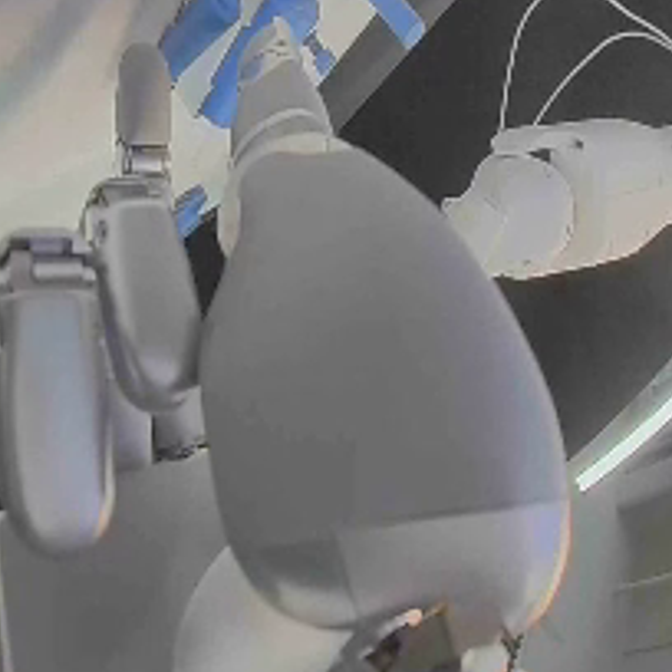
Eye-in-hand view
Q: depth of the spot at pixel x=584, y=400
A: 119.6 cm.
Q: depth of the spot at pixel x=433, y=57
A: 69.2 cm.
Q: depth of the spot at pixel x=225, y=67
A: 15.3 cm.
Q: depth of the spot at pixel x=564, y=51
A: 61.6 cm.
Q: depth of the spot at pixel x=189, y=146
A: 24.8 cm.
